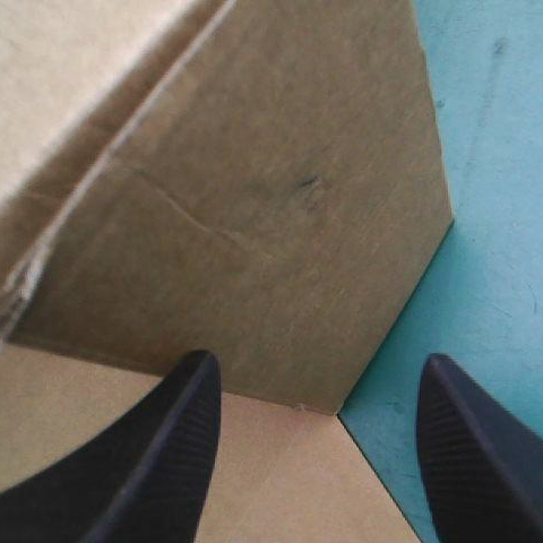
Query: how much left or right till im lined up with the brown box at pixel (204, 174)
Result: Just about 20 mm to the left.
